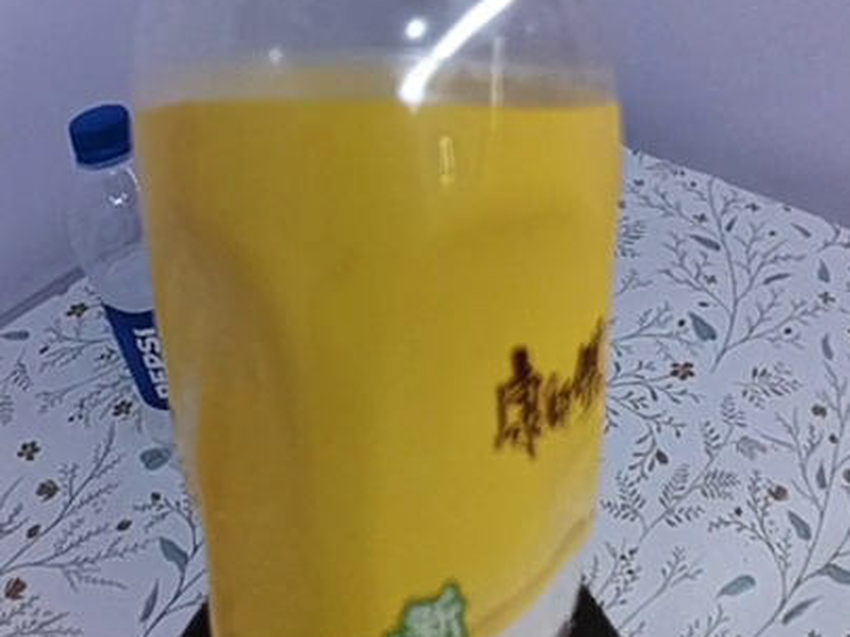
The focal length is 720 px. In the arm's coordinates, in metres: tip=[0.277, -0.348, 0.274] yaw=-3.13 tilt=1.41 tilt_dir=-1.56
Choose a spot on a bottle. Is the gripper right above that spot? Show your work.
Bottle: at (377, 114)
Spot straight below the gripper: (399, 578)
Gap right in the picture ≈ 0.001 m
Gap up in the picture ≈ -0.008 m, after correcting for the viewing angle (in raw pixels, the point is above the landing spot)
Picture right, in the arm's axes = (cos(yaw), sin(yaw)) = (cos(-3.13), sin(-3.13)) = (-1.000, -0.012)
Picture up, in the arm's axes = (-sin(yaw), cos(yaw)) = (0.012, -1.000)
Move = gap right × picture right + gap up × picture up = 0.001 × (-1.000, -0.012) + (-0.008) × (0.012, -1.000) = (-0.001, 0.008) m
Target = tip + move = (0.277, -0.348) + (-0.001, 0.008) = (0.276, -0.340) m
Distance to move = √((-0.001)² + 0.008²) = 0.008 m
Lined up (within 0.02 m)? 0.008 < 0.02, so yes
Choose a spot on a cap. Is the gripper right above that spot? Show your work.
Cap: at (102, 131)
Spot straight below the gripper: (399, 578)
Gap right in the picture ≈ -0.134 m
Gap up in the picture ≈ 0.225 m
Picture right, in the arm's axes = (cos(yaw), sin(yaw)) = (cos(-3.13), sin(-3.13)) = (-1.000, -0.012)
Picture up, in the arm's axes = (-sin(yaw), cos(yaw)) = (0.012, -1.000)
Move = gap right × picture right + gap up × picture up = -0.134 × (-1.000, -0.012) + 0.225 × (0.012, -1.000) = (0.137, -0.223) m
Target = tip + move = (0.277, -0.348) + (0.137, -0.223) = (0.414, -0.571) m
Distance to move = √(0.137² + (-0.223)²) = 0.262 m
Lined up (within 0.02 m)? 0.262 ≥ 0.02, so no
